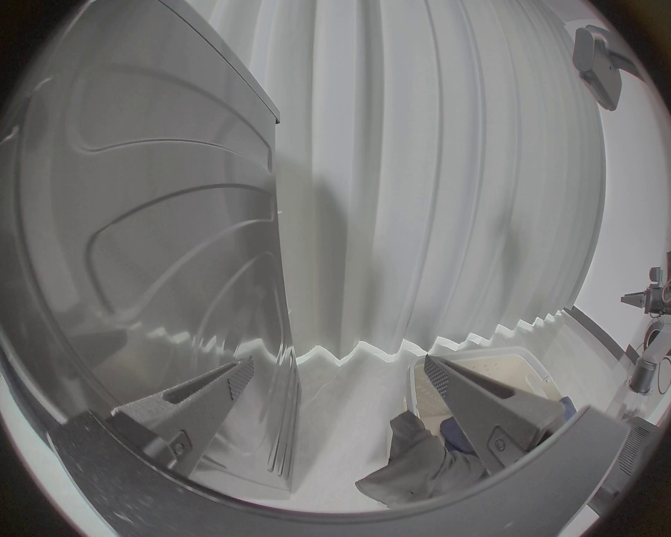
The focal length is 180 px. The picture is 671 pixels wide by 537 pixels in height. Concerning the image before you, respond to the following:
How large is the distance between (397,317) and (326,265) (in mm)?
341

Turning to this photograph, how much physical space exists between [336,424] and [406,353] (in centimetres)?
45.3

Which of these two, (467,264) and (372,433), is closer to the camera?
(372,433)

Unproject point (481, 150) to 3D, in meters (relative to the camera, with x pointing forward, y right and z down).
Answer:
(0.401, 0.453, -0.363)

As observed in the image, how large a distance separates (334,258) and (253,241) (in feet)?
1.08

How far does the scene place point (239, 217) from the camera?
0.19 metres

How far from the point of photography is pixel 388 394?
23.08 inches

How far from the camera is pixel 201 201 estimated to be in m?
0.12

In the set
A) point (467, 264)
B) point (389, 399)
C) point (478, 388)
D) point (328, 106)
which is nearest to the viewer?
point (478, 388)

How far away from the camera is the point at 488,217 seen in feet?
1.79

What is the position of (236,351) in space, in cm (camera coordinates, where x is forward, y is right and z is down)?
(17.8, -11.0, 9.3)

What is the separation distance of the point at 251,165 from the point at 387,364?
82.9 cm

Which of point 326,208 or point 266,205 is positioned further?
point 326,208

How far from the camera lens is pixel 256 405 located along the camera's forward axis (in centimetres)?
20.7

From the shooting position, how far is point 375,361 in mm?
739

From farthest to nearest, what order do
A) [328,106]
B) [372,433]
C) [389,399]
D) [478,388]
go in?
[389,399]
[372,433]
[328,106]
[478,388]

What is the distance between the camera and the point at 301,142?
1.424 feet

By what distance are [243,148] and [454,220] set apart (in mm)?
624

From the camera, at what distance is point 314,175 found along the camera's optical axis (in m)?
0.49

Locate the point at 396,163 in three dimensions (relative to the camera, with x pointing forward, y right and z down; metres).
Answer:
(0.486, 0.185, -0.315)

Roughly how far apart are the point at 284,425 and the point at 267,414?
14.2cm

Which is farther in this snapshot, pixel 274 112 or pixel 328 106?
pixel 328 106

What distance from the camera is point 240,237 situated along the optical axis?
198mm
